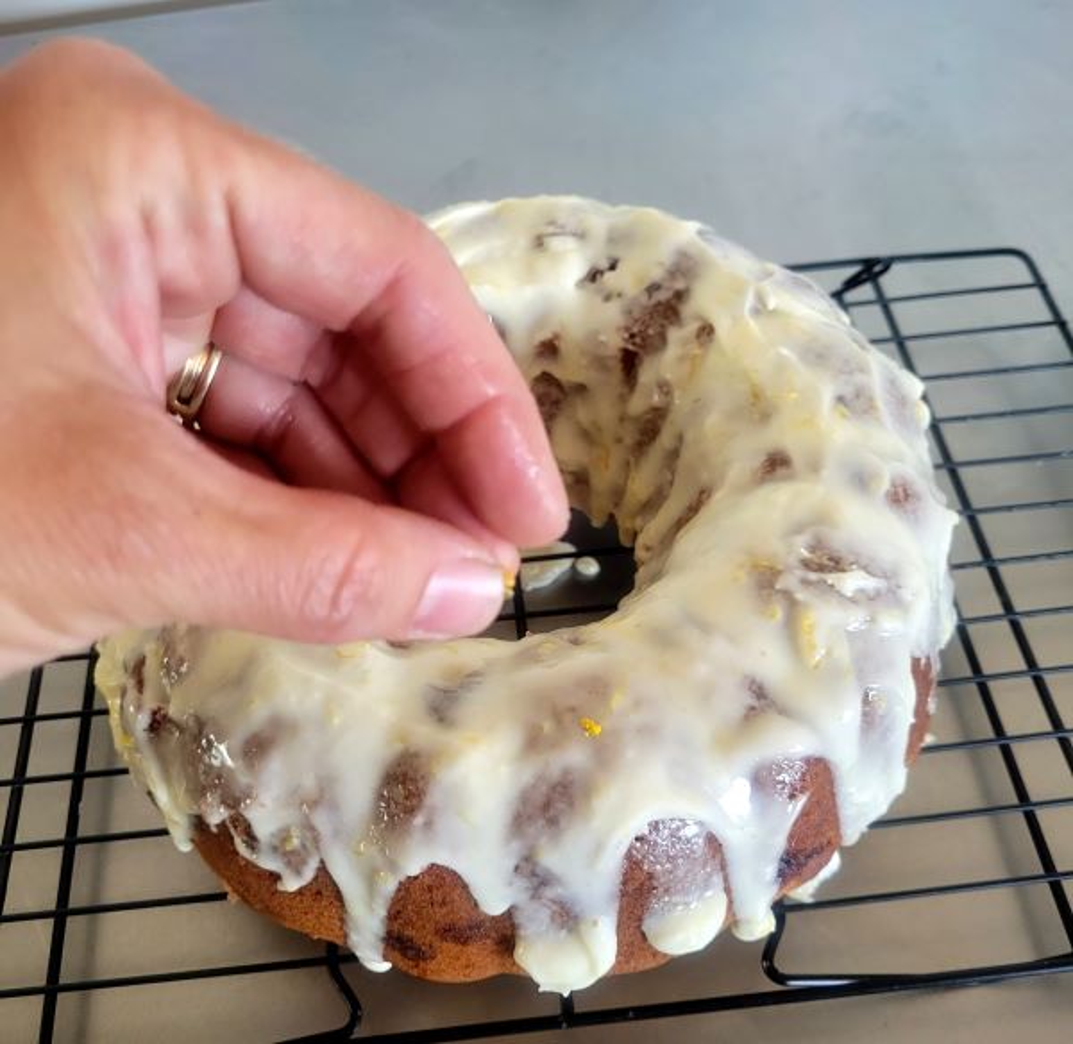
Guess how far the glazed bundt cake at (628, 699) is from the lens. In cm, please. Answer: I'd estimate 52.0 centimeters.
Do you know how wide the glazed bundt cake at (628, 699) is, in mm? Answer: About 225 millimeters across.
